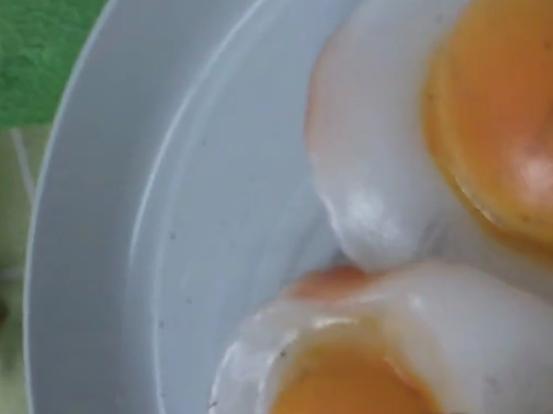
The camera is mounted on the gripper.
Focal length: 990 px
- Estimate the distance from the camera to the spot at pixel x=344, y=75. Answer in inches. A rough figure will do.
- 6 inches.
- What's the camera depth reading for the spot at pixel x=227, y=409, in inches? A rough figure will do.
- 6 inches.
- Camera-to-spot at pixel x=380, y=282 range, in inches? A rough figure will do.
- 6 inches.
- Which of the spot at pixel x=528, y=258 and the spot at pixel x=298, y=318 is at the front, depth-wise?
- The spot at pixel x=528, y=258.
- please estimate depth for the spot at pixel x=291, y=197
Answer in inches. A rough figure will do.
- 6 inches.
- Distance of the spot at pixel x=291, y=197 relative to the spot at pixel x=380, y=282, in inches? A rough figure will do.
- 1 inch.
- Where along the depth axis is the spot at pixel x=319, y=362, counting from the camera, in inches? A rough figure will do.
- 6 inches.
